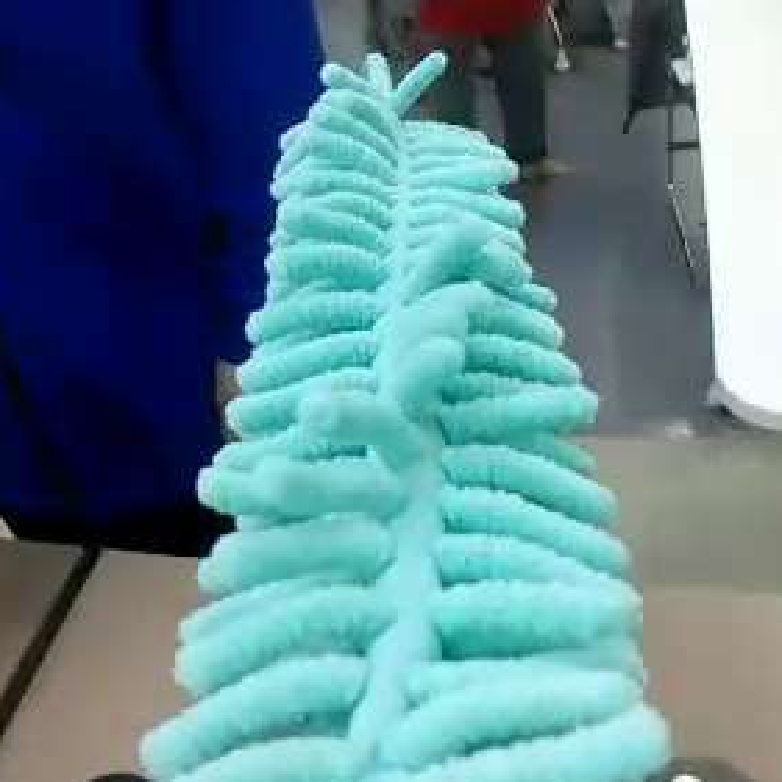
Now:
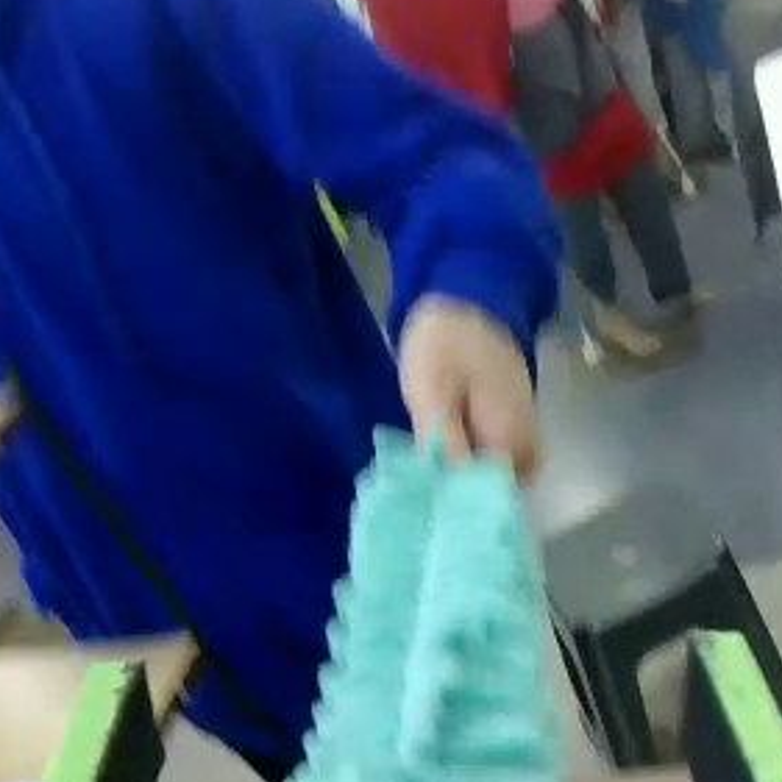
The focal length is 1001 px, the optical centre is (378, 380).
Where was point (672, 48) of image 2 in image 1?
out of view
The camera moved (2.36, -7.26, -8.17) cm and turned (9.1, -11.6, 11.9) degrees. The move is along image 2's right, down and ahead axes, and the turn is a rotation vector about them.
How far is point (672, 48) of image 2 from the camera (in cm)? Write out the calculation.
Same point in image 1: out of view, so can't triangulate
Depth ≈ 300.1 cm
